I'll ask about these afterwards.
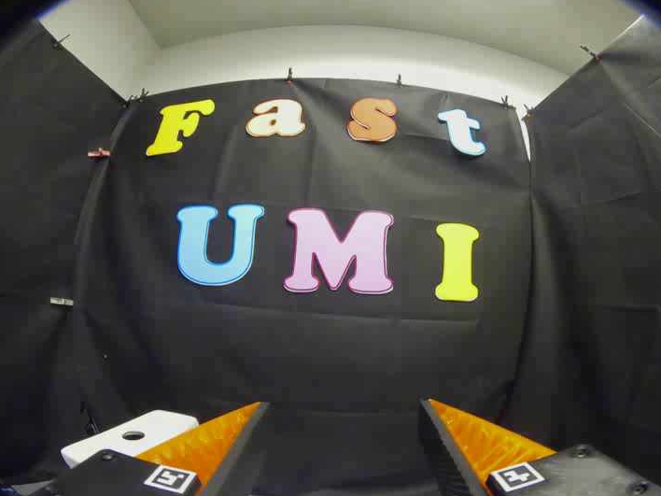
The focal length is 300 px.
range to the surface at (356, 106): 111.4 centimetres
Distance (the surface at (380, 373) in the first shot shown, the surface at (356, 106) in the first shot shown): 116.8 centimetres
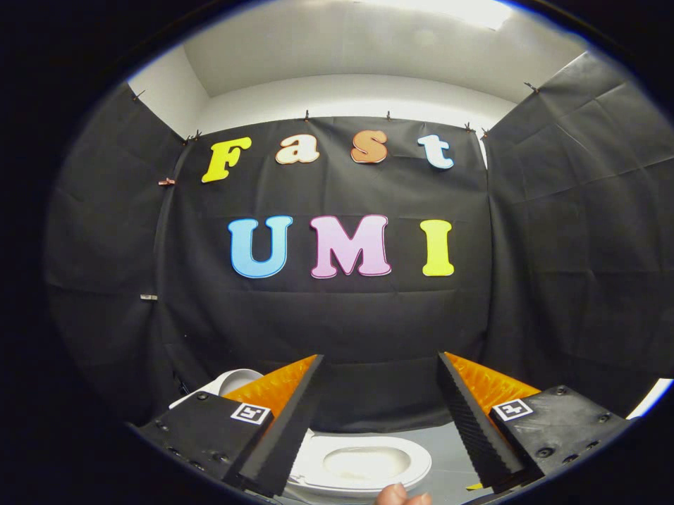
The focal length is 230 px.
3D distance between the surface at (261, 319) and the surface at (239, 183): 80.4 centimetres
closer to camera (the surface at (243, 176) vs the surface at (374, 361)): the surface at (374, 361)
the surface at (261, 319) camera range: 97.6 centimetres
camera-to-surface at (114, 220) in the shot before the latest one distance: 101.9 centimetres
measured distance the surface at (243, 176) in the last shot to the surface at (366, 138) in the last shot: 72.2 centimetres
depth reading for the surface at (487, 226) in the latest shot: 97.2 centimetres
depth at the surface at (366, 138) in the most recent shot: 112.3 centimetres
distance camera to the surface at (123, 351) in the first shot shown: 92.2 centimetres
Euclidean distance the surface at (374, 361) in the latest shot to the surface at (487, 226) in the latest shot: 96.0 centimetres
